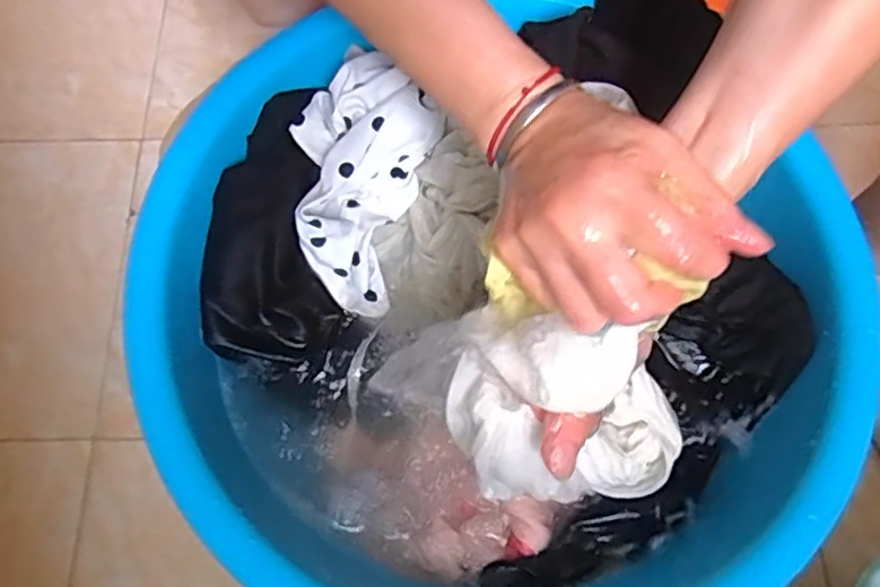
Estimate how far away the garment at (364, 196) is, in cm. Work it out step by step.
Opposite edges: (392, 62), (321, 282)
Actual size ≈ 17.4 cm
Size in the image = sqrt((392 - 321)^2 + (282 - 62)^2) = 231 px
Focal length ≈ 680 px
Depth = focal length * actual size / size in the image = 680 * 17.4 / 231 = 51.2 cm
